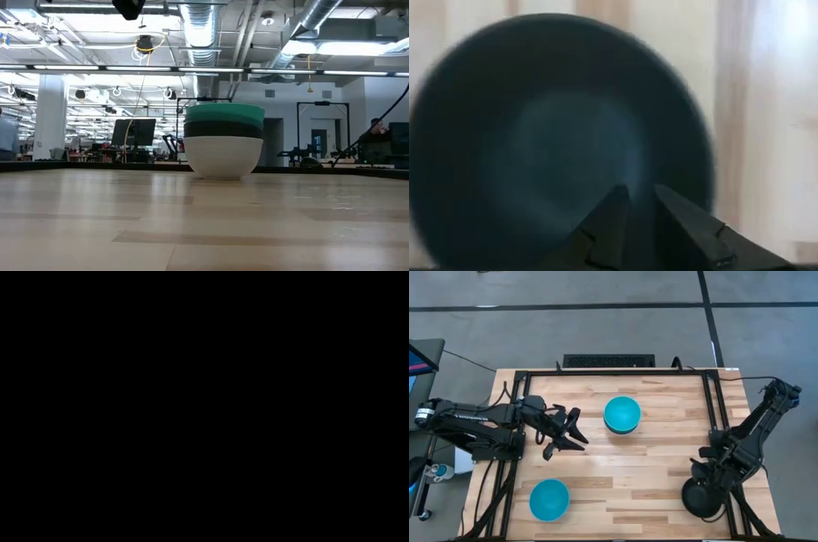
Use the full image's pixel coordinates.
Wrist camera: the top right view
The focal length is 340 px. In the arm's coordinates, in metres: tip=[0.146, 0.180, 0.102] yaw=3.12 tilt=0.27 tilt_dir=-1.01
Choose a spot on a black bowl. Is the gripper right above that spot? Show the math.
Black bowl: at (533, 147)
Where the gripper would land: (646, 151)
Error right in the picture ≈ -0.065 m
Error up in the picture ≈ 0.001 m
Picture right, in the arm's axes = (cos(yaw), sin(yaw)) = (cos(3.12), sin(3.12)) = (-1.000, 0.022)
Picture up, in the arm's axes = (-sin(yaw), cos(yaw)) = (-0.022, -1.000)
Move = error right * picture right + error up * picture up = -0.065 * (-1.000, 0.022) + 0.001 * (-0.022, -1.000) = (0.065, -0.002) m
Goal = tip + move = (0.146, 0.180) + (0.065, -0.002) = (0.211, 0.178) m
Distance to move = sqrt(0.065^2 + (-0.002)^2) = 0.065 m
Lined up (within 0.02 m)? 0.065 >= 0.02, so no
